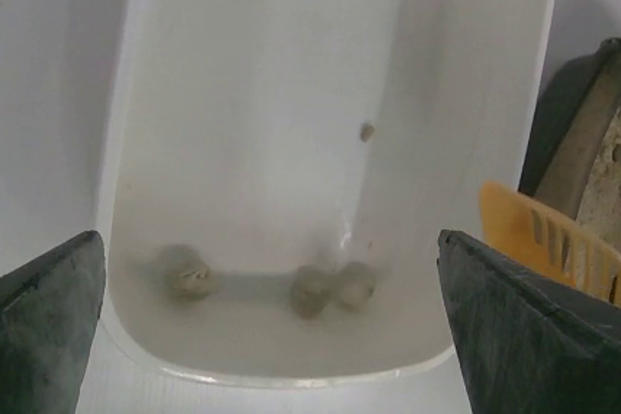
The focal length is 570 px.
How far does the hand need to go straight ahead to be even with the litter box @ (334, 50), in inches?
11.7
Is the litter box @ (334, 50) sitting left or right of the fingertips?
right
